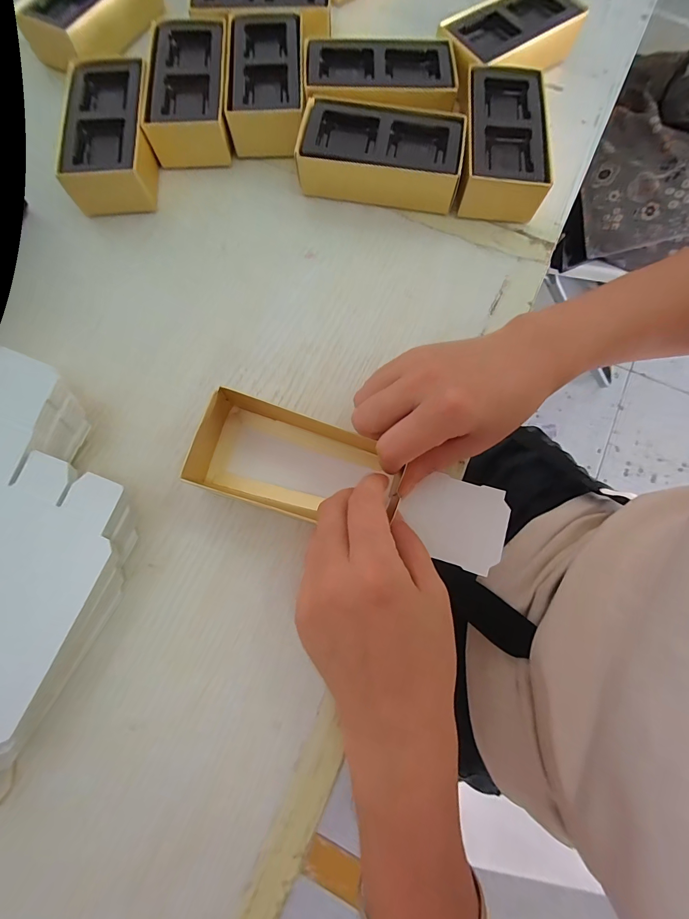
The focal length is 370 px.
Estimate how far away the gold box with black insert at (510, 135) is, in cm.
27.6
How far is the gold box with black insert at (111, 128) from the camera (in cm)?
28.0
